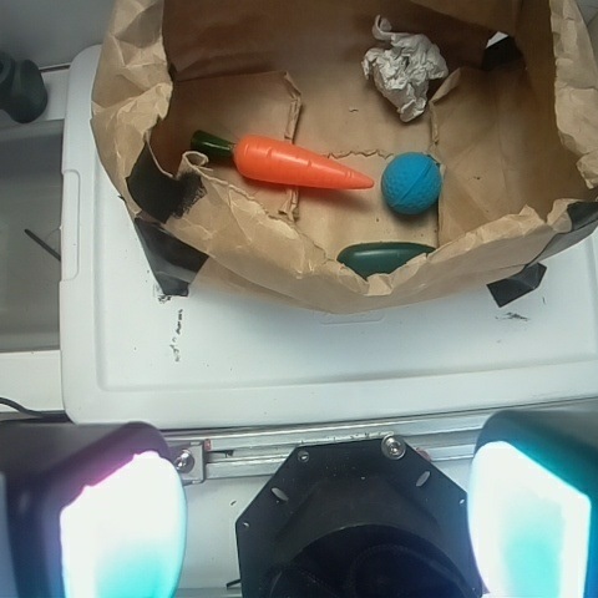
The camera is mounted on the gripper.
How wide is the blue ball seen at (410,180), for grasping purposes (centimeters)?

3.8 centimeters

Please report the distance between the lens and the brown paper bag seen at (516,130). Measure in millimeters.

268 millimeters

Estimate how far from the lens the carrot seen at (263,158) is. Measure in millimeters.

269 millimeters

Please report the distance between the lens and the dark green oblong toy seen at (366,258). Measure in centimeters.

26.5 centimeters

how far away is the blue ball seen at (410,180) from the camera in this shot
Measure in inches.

10.2 inches

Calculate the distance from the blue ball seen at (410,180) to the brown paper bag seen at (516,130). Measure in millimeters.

85 millimeters

